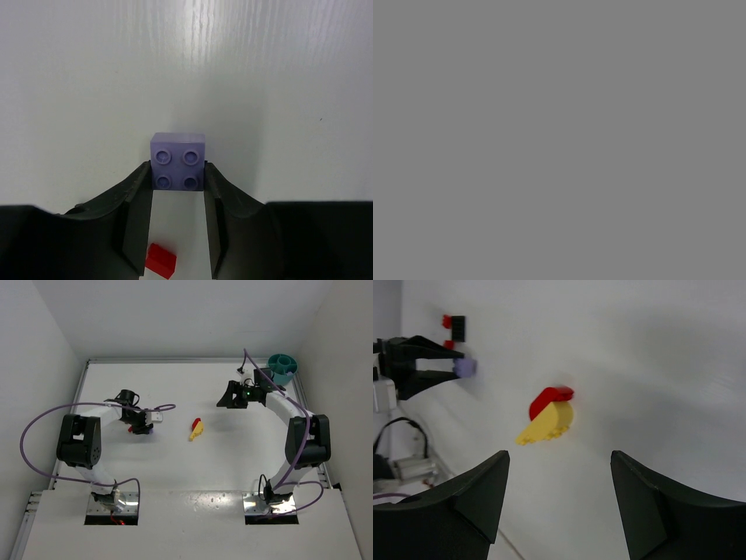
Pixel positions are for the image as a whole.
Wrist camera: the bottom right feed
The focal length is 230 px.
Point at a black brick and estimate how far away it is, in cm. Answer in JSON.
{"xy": [458, 328], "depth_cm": 44.1}
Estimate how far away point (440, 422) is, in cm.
55.3
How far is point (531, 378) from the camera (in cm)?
33.8
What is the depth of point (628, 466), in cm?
11.3
